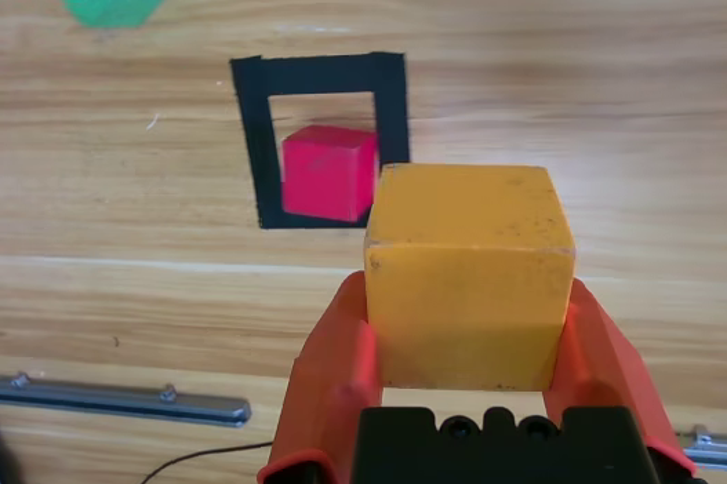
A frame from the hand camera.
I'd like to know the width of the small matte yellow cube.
~4.3 cm.
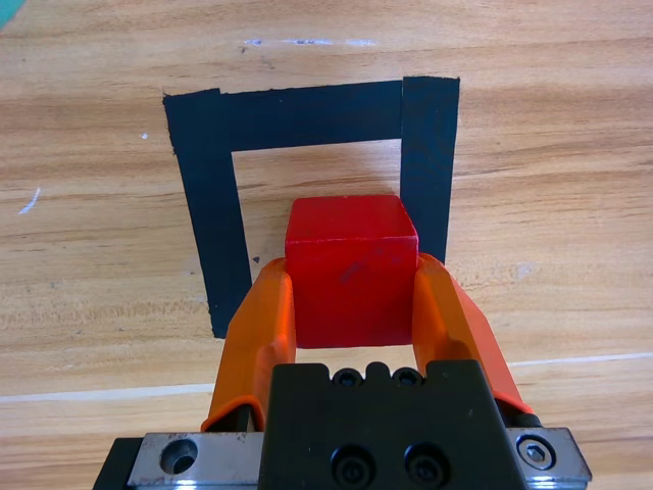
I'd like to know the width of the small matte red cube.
~3.9 cm.
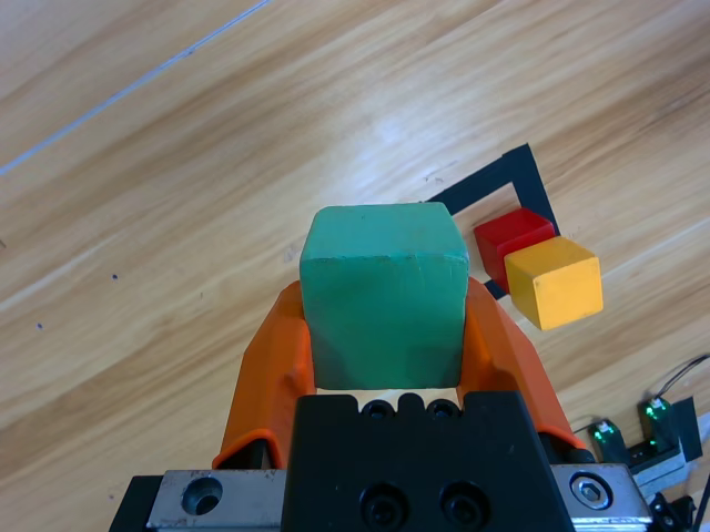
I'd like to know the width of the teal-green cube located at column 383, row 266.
~4.2 cm.
